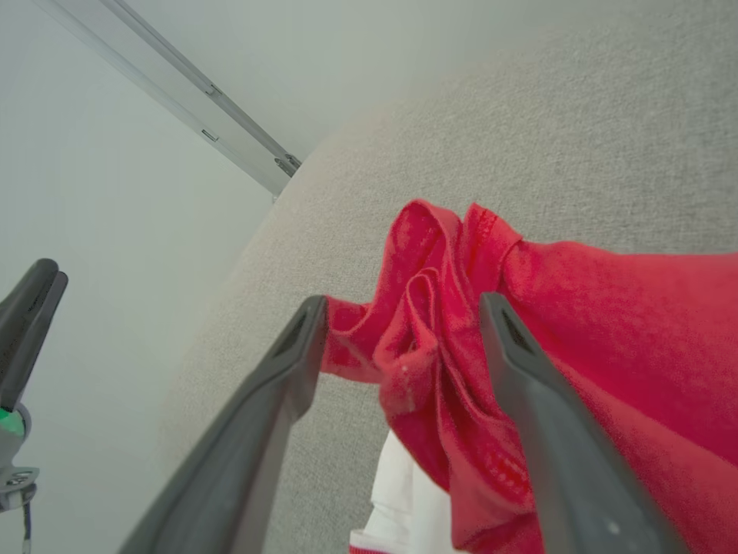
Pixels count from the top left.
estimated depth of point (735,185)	13.3cm.
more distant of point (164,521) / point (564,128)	Point (564,128).
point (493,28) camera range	60.8cm.
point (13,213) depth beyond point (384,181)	34.9cm.
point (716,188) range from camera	13.6cm.
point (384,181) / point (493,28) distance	46.1cm.
